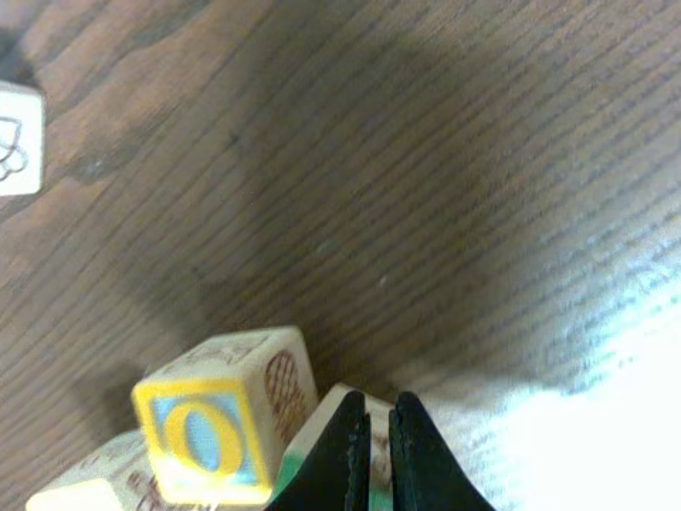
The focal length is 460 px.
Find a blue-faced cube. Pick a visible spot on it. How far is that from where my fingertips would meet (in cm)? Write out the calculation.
Where the fingertips would meet: pixel (370, 419), depth ≈ 9.5 cm
Blue-faced cube: pixel (227, 402), depth ≈ 9.8 cm
Ahead = object depth - fingertip depth = 9.8 - 9.5 = 0.3 cm
Right of the fingertips ≈ -3.1 cm
Down from the fingertips ≈ -0.3 cm
Total distance = √(ahead² + right² + down²) = √(0.3² + (-3.1)² + (-0.3)²) = 3.1 cm
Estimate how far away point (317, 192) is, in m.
0.115
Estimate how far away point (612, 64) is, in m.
0.093
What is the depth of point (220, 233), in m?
0.125
